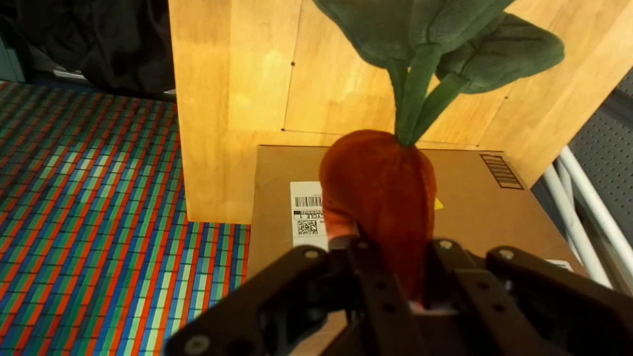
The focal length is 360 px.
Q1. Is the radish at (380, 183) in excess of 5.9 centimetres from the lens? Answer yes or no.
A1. Yes.

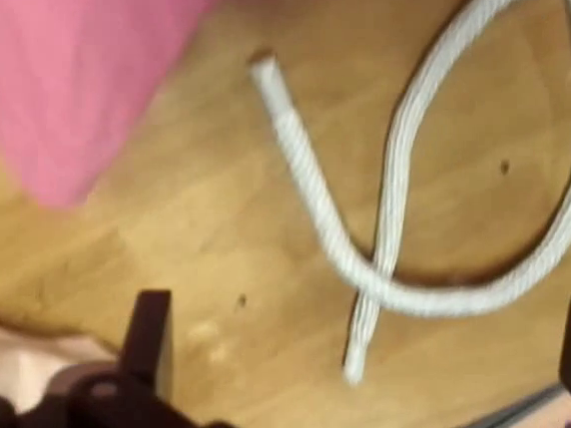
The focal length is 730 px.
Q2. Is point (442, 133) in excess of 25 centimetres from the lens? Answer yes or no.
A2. Yes.

